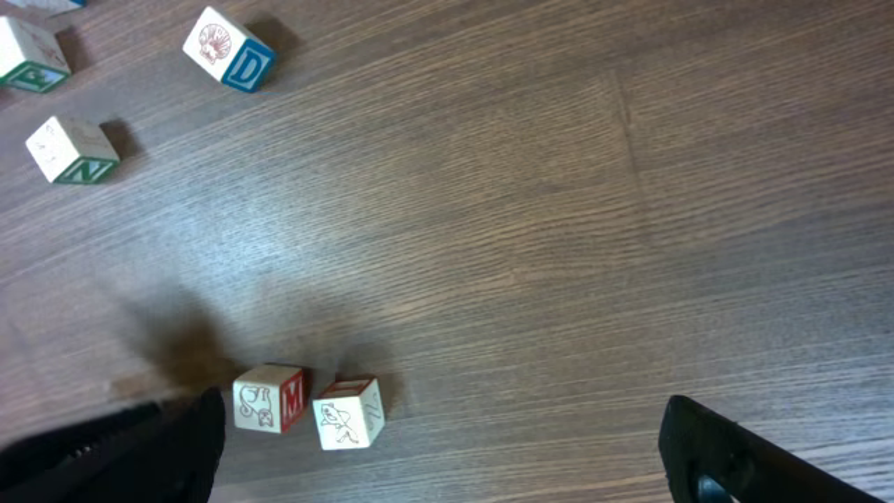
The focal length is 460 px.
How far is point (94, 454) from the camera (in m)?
0.07
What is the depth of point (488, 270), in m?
0.26
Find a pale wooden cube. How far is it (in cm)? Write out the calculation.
Pixel: (228, 50)
Endpoints: (213, 75), (244, 29)
Size in pixels = √((244 − 213)² + (75 − 29)²) = 55 px
Real size ≈ 3.1 cm
Depth = focal length × real size ÷ size in pixels = 460 × 3.1 ÷ 55 = 25.9 cm
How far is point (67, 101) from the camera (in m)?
0.31
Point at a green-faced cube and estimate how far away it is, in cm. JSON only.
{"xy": [73, 152], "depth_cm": 27.5}
